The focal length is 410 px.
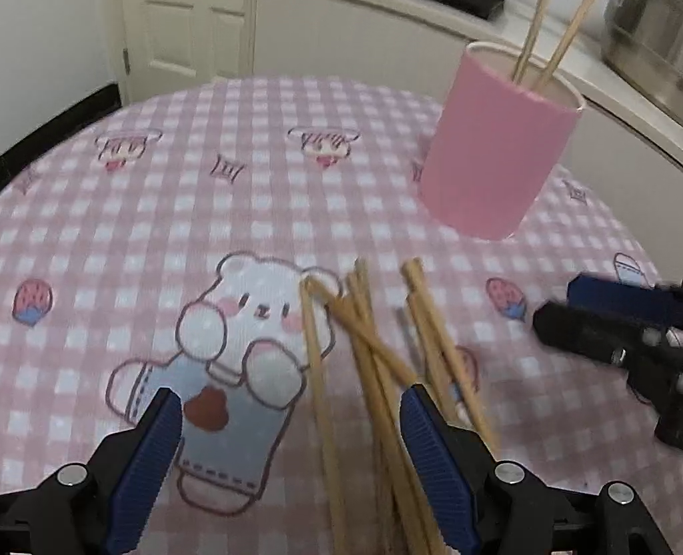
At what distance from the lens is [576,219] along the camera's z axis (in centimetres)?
30.6

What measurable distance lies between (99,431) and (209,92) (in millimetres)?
295

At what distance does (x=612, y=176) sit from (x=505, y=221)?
0.32 m

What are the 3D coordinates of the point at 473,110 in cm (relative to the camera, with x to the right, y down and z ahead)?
(7.6, -9.3, 21.1)

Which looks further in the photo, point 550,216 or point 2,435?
point 550,216

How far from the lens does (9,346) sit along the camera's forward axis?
15.9 cm

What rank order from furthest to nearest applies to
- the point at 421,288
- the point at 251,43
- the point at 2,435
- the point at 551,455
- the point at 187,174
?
the point at 251,43 > the point at 187,174 > the point at 421,288 > the point at 551,455 > the point at 2,435

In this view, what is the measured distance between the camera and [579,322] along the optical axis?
127 millimetres

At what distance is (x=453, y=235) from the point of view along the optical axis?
262 millimetres

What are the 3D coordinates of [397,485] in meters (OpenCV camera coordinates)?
(0.026, 0.088, 0.158)

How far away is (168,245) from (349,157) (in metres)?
0.15

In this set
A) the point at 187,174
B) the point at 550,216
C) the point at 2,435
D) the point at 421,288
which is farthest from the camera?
the point at 550,216

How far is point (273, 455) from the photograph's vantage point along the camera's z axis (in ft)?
0.53

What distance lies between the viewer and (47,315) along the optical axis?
0.575 ft

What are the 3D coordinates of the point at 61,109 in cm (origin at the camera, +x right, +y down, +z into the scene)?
(-106.9, -67.4, 124.1)

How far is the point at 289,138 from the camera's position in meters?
0.30

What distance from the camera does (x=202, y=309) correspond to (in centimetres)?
19.7

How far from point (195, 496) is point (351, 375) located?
8.9cm

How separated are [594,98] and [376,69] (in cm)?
28.3

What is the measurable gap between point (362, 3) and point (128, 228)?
415 mm

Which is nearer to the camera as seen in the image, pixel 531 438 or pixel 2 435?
pixel 2 435

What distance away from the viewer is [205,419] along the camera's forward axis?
16.4cm

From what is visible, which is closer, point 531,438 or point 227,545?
point 227,545
